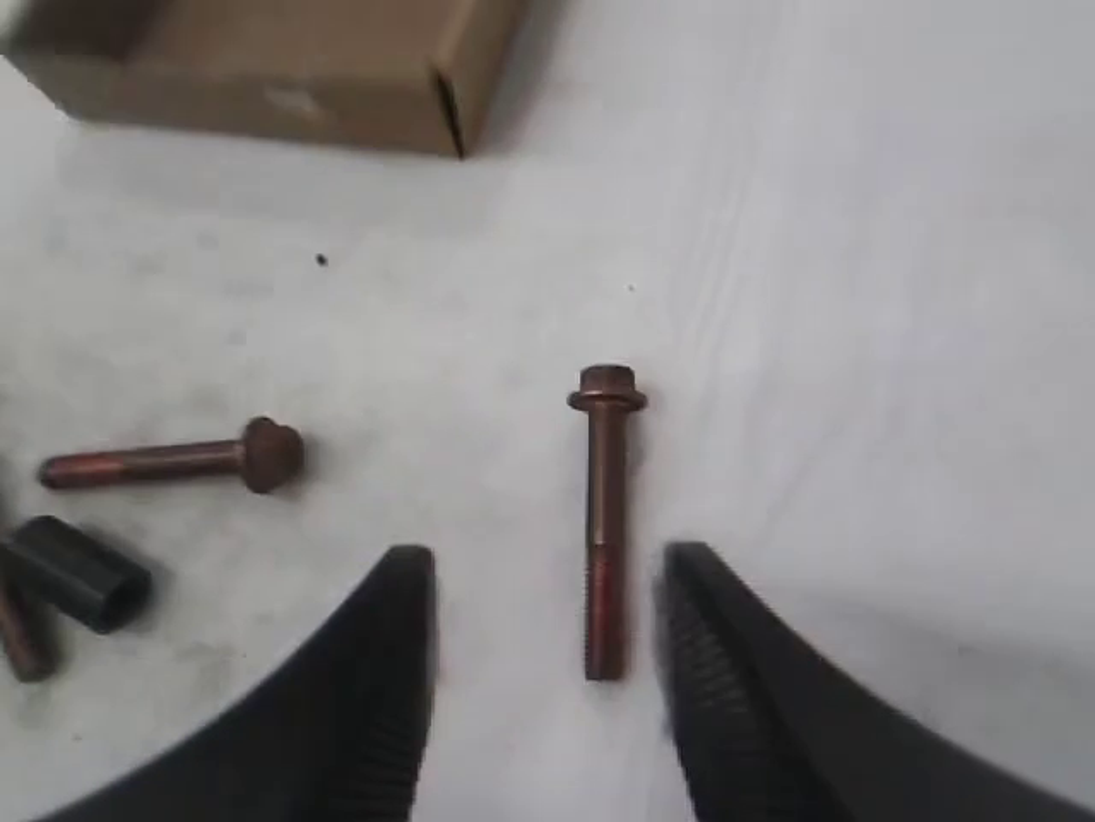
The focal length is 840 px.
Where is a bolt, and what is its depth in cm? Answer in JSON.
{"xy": [606, 394], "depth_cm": 21.4}
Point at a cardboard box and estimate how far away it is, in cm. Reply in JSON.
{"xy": [351, 72], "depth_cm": 23.9}
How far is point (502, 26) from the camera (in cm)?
26.5
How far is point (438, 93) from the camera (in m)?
0.240
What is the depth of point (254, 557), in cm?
22.3
